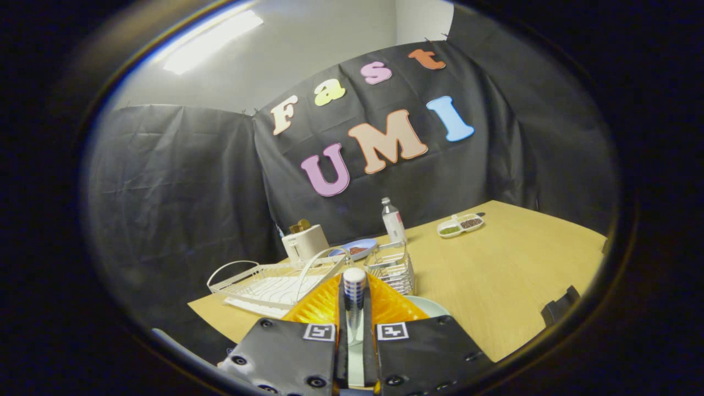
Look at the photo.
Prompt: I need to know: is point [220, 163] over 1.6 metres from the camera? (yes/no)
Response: No.

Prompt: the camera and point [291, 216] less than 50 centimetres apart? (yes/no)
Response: No.

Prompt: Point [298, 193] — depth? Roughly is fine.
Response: The estimated depth of point [298, 193] from the camera is 110 centimetres.

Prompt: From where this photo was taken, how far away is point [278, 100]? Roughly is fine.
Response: The camera is separated from point [278, 100] by 109 centimetres.

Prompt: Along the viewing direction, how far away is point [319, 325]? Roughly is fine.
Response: Point [319, 325] is at a depth of 6 centimetres.

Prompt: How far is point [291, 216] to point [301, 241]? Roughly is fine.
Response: Point [291, 216] and point [301, 241] sit about 54 centimetres from each other.

